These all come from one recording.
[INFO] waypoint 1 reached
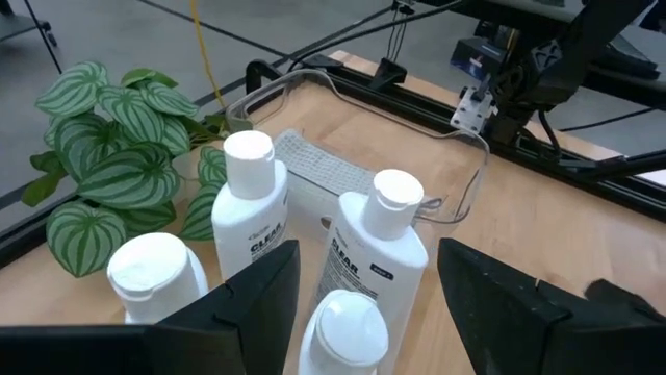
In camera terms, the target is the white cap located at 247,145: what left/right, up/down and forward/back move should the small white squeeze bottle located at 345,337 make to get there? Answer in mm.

left 50, up 73 and forward 66

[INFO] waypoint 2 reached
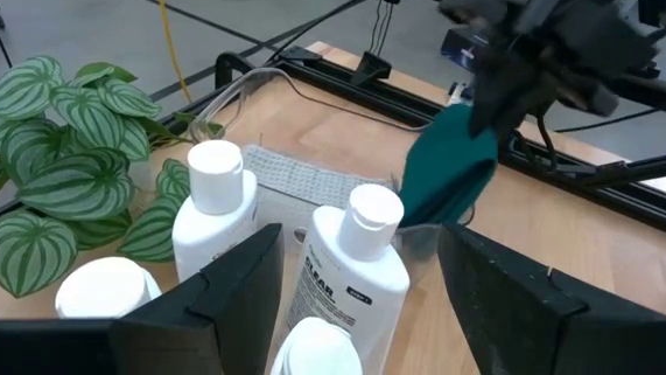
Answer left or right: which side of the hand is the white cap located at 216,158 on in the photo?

left

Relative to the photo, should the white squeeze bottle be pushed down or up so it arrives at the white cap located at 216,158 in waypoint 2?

up

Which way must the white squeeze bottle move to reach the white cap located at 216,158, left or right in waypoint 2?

left

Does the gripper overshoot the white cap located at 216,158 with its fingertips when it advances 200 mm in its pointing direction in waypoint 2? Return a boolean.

True

